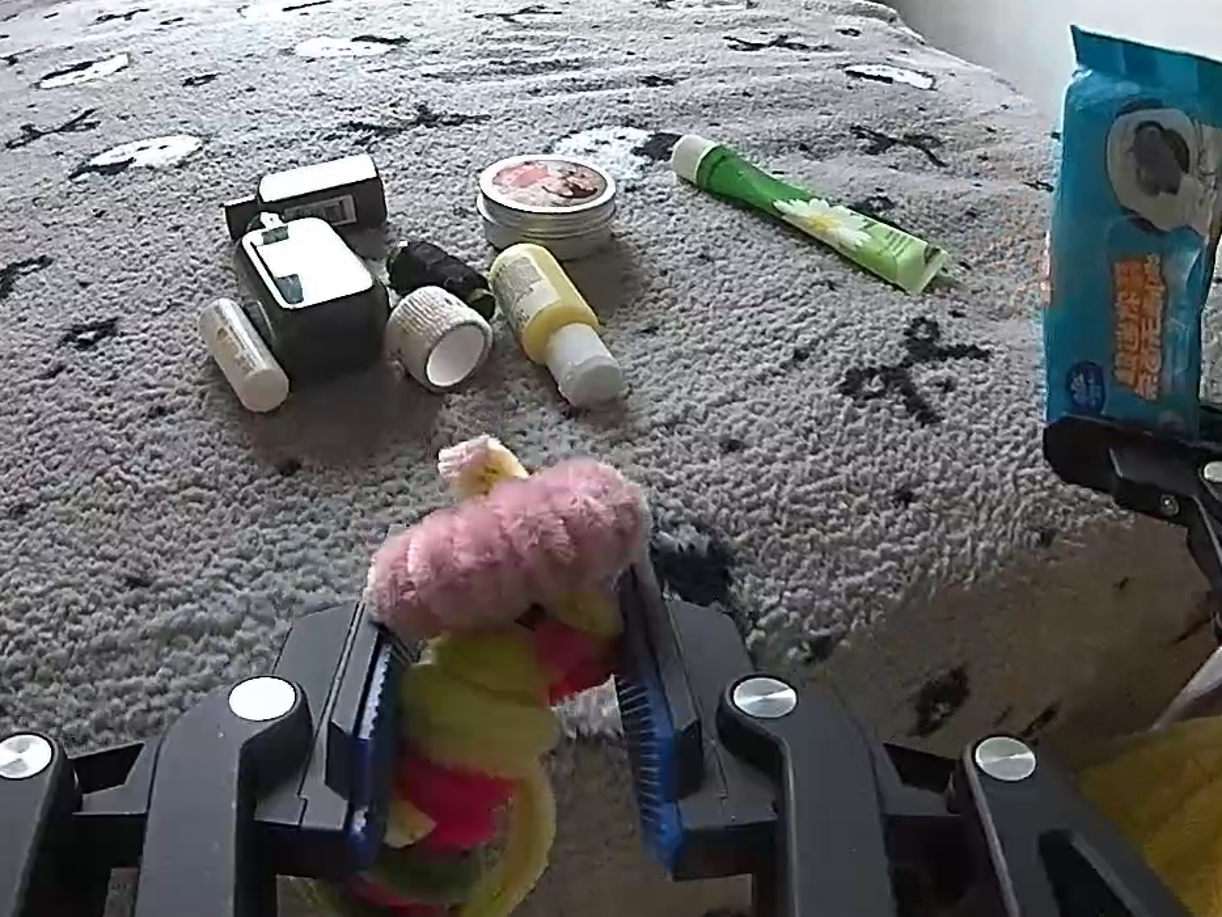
If the white bandage roll at 438,337 and the green tube at 882,249 were accidentally swapped, on which side of the white bandage roll at 438,337 would the green tube at 882,249 then be, right or left?
1: left 2: right
Answer: 1: left
If the green tube at 882,249 were slid straight up to the top edge of the photo, would it still be in the left half?
1: yes 2: no
Answer: 2: no
